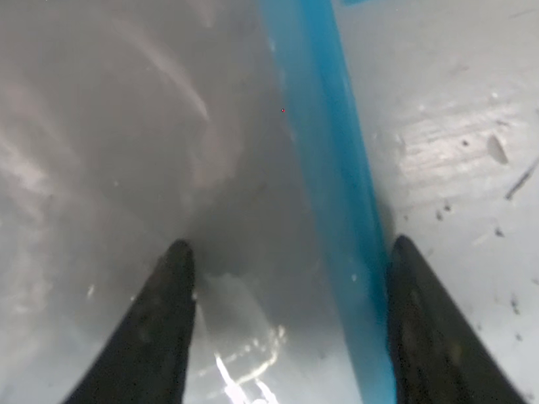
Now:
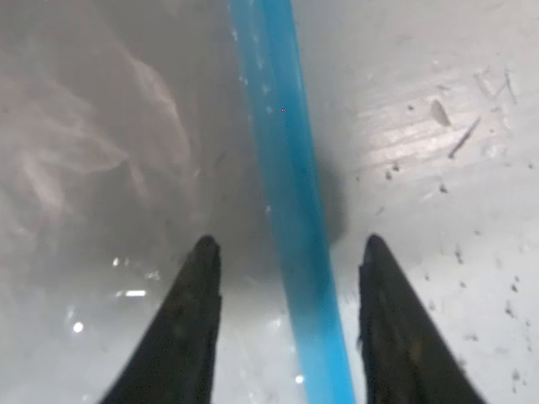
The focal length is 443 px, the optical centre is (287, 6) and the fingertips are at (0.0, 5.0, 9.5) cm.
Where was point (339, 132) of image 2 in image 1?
[387, 166]
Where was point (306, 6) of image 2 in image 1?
[356, 33]
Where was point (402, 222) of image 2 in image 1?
[453, 265]
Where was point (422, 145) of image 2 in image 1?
[477, 183]
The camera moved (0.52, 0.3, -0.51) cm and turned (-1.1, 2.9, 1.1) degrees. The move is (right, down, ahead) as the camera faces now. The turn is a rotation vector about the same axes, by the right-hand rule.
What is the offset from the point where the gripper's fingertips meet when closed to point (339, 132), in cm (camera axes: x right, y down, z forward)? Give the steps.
Same point in image 1: (387, 166)
Lens distortion: small
Corrected for the turn = (387, 166) rotated by (1.1, -2.9, -1.1) degrees = (366, 153)
Disparity in x = 366 - 339 = 27 px
Pixels from centre = 366 - 287 = 79 px
Depth = (focal length * move right - pixels from centre * move ahead) / disparity = (443 * 0.52 - 79 * (-0.51)) / 27 = (230.36 - (-40.29)) / 27 = 270.65 / 27 = 10.0 cm
Right of the camera ~ 1.2 cm
Down from the camera ~ 2.6 cm
From the fingertips = (right, down, depth) - fingertips = (1.2, 2.6, 10.0) - (0.0, 5.0, 9.5) = (1.2, -2.4, 0.5) cm
Would the fingertips close on that exact spot? no
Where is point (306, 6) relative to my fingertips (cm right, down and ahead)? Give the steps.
Same point in image 1: (356, 33)
Lens distortion: small
Corrected for the turn = (356, 33) rotated by (1.1, -2.9, -1.1) degrees = (334, 23)
Disparity in x = 334 - 306 = 28 px
Pixels from centre = 334 - 287 = 47 px
Depth = (focal length * move right - pixels from centre * move ahead) / disparity = (443 * 0.52 - 47 * (-0.51)) / 28 = (230.36 - (-23.97)) / 28 = 254.33 / 28 = 9.1 cm
Right of the camera = (x - centre x) * depth / focal length = (306 - 287) * 9.1 / 443 = 0.4 cm
Down from the camera = (y - centre y) * depth / focal length = (6 - 6) * 9.1 / 443 = 0.0 cm
From the fingertips = (right, down, depth) - fingertips = (0.4, 0.0, 9.1) - (0.0, 5.0, 9.5) = (0.4, -5.0, -0.4) cm
Would the fingertips close on that exact spot? no
